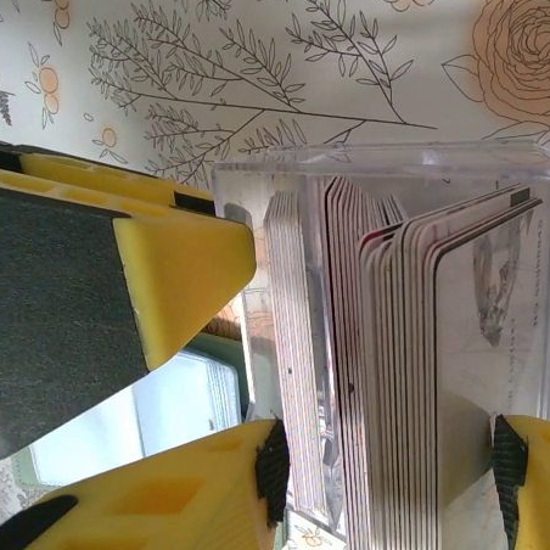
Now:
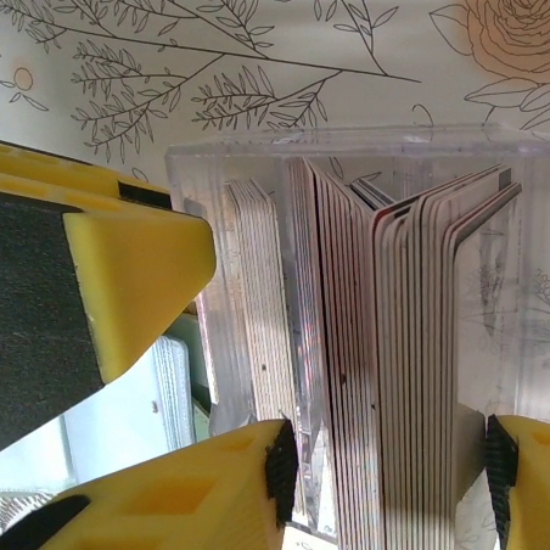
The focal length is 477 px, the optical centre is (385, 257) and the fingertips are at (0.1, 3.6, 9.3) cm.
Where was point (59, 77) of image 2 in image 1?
[135, 135]
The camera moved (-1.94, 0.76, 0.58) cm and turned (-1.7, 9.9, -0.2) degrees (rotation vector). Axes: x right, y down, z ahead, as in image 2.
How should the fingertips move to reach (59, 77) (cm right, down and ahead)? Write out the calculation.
Match in image 1: (135, 135)
Lens distortion: small
Without the rotation = (135, 135) rotated by (1.7, -9.9, 0.2) degrees = (16, 103)
Shift in x = 16 - 59 = -43 px
Pixels from centre = 16 - 385 = -369 px
Depth = (focal length × move right - pixels from centre × move ahead) / shift = (477 × (-1.94) - (-369) × 0.58) / (-43) = (-925.38 - (-214.02)) / (-43) = -711.36 / (-43) = 16.5 cm
Right of the camera ≈ -11.5 cm
Down from the camera ≈ -6.3 cm
Offset = (right, down, depth) - fingertips = (-11.5, -6.3, 16.5) - (0.1, 3.6, 9.3) = (-11.6, -9.9, 7.2) cm
Between the fingers? no
